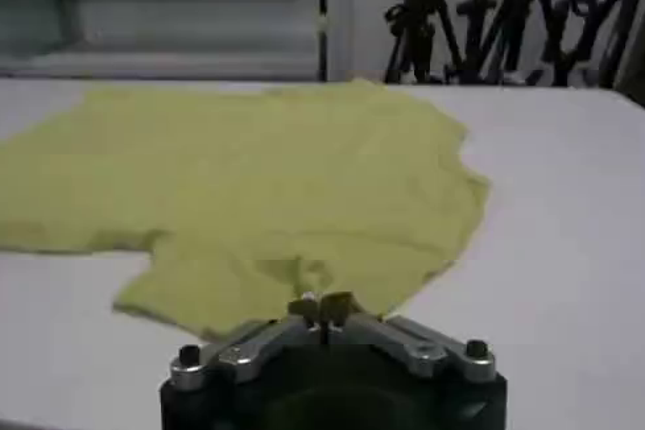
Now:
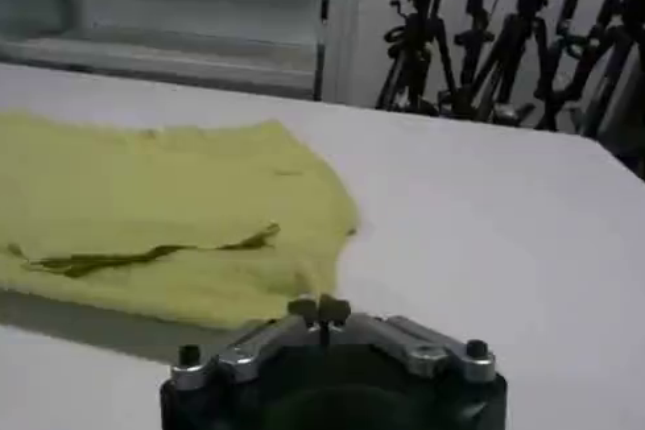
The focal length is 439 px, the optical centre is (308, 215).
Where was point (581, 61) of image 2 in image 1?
[588, 19]
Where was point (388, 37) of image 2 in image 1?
[389, 15]
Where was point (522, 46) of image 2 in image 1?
[526, 10]
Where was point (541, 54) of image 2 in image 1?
[546, 16]
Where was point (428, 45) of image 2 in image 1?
[430, 18]
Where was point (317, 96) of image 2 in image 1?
[322, 80]
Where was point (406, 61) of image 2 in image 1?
[409, 38]
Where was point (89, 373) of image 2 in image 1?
[136, 351]
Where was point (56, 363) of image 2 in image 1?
[103, 344]
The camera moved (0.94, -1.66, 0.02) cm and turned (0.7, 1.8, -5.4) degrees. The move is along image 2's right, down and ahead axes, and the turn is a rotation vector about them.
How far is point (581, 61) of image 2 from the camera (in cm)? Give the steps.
In image 1: (588, 19)
Lens distortion: small
Without the rotation = (588, 19) rotated by (-0.7, -1.8, 5.4) degrees = (584, 55)
Parallax in y = 55 − 61 = -6 px, too small to triangulate
Depth by eye ≈ 126.4 cm
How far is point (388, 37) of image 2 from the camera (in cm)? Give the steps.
In image 1: (389, 15)
Lens distortion: small
Without the rotation = (389, 15) rotated by (-0.7, -1.8, 5.4) degrees = (392, 30)
Parallax in y = 30 − 37 = -7 px, too small to triangulate
Depth by eye ≈ 136.4 cm
